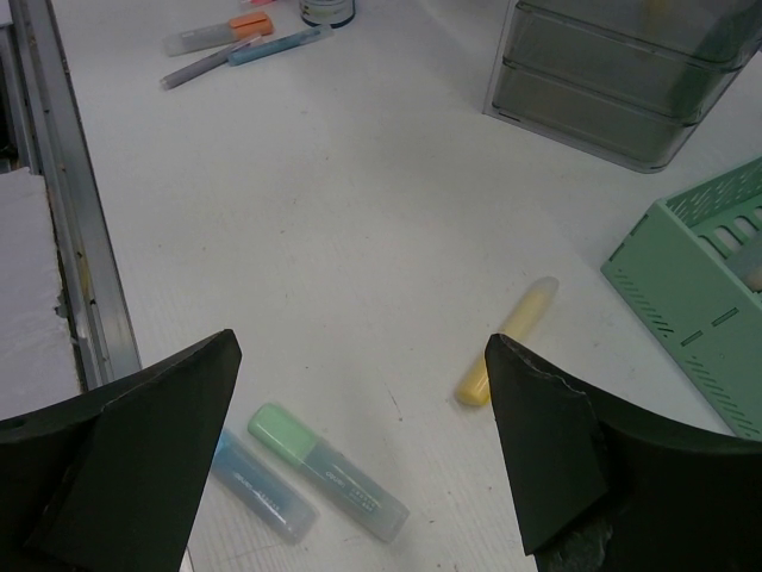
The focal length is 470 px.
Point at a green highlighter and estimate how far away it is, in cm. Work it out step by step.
Pixel: (328, 471)
Edges: (256, 411), (399, 529)
Size in the image = √((399 − 256)² + (529 − 411)²) = 185 px
True size ≈ 12.0 cm
Distance from the camera = focal length × true size ÷ size in the image = 470 × 12.0 ÷ 185 = 30.5 cm
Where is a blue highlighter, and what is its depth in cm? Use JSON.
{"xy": [264, 486], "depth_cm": 29.5}
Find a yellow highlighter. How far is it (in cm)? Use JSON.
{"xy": [526, 315], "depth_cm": 35.4}
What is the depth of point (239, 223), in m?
0.399
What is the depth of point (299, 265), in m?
0.380
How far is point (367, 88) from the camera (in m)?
0.480
